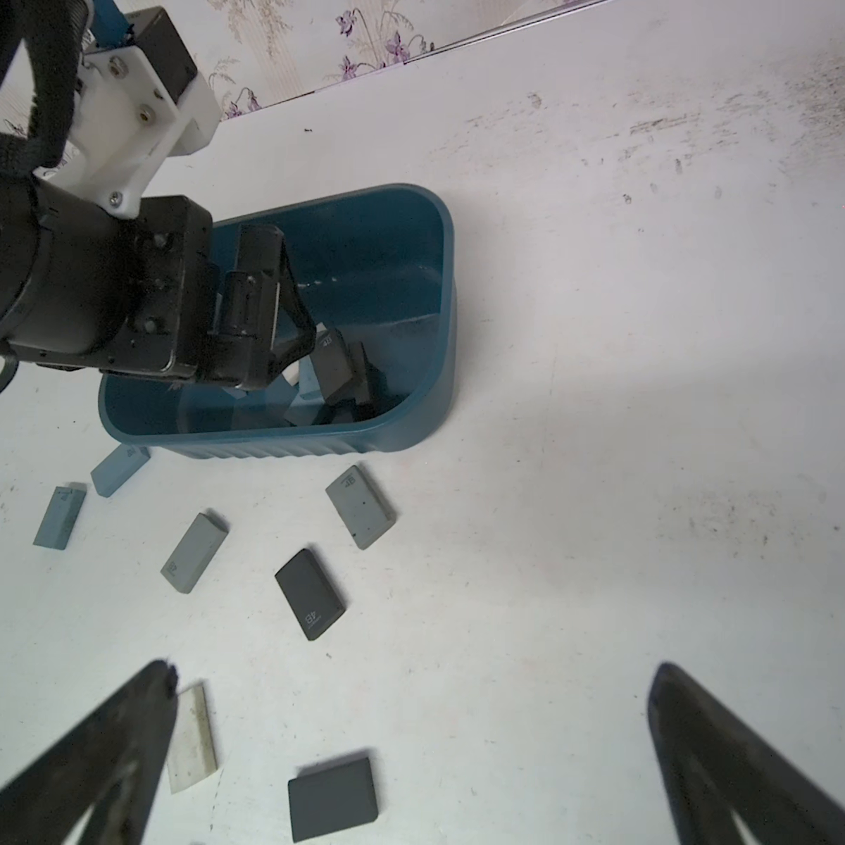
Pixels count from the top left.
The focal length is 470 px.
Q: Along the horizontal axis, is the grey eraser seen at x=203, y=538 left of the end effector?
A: Yes.
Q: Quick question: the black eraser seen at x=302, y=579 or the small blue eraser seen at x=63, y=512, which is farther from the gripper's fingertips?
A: small blue eraser
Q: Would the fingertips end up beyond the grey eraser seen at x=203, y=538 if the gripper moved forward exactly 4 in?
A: No.
